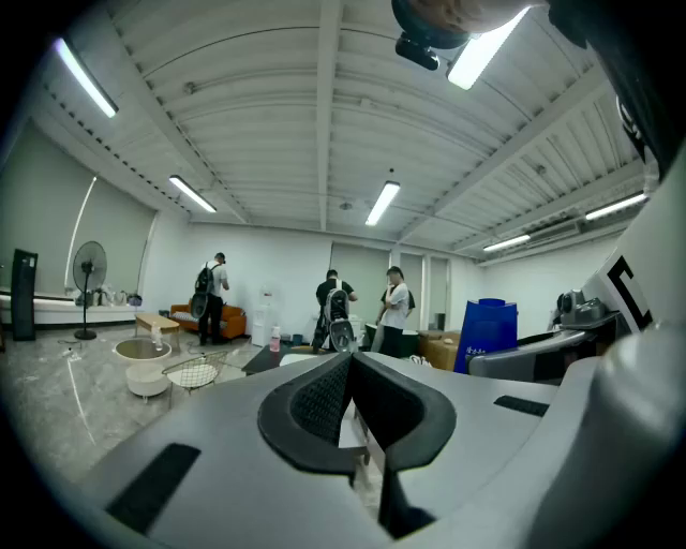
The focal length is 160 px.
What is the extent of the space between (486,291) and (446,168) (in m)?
4.45

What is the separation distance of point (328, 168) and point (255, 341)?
328.4cm

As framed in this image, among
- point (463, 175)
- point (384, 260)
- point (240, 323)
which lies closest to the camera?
point (463, 175)

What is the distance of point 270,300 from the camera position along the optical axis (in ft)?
10.38

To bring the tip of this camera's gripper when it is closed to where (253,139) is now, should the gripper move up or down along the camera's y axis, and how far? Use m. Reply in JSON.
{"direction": "up", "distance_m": 1.606}

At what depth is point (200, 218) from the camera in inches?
128.02

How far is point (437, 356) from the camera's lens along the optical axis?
2.53 metres

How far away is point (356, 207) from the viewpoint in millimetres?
2858

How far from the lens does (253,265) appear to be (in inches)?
135.92

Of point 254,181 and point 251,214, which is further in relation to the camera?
point 251,214

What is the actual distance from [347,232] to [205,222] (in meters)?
3.79

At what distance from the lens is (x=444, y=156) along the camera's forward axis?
1449 millimetres

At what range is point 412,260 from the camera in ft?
13.36

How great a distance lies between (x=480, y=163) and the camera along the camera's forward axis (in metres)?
1.37

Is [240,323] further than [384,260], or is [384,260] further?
[384,260]

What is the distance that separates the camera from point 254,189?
2396mm

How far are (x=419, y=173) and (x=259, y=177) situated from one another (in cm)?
230.6

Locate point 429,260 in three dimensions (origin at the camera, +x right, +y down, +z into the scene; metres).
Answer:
(2.238, -0.345, 4.017)

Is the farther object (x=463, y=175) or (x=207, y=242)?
(x=207, y=242)

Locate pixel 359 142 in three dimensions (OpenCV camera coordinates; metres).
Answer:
(0.158, -1.429, 1.478)

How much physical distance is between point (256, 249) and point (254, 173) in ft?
6.30

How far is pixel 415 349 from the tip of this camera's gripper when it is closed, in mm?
3753

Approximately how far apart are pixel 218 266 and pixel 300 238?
6.195 ft

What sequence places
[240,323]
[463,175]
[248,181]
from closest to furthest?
[463,175]
[248,181]
[240,323]

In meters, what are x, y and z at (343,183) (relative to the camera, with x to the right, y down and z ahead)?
(-0.024, -1.332, 2.237)

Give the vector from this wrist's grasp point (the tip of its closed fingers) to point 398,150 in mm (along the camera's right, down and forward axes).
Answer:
(590, -1436, 1413)

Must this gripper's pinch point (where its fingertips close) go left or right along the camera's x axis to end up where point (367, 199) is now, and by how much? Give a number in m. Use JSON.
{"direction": "right", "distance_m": 0.357}
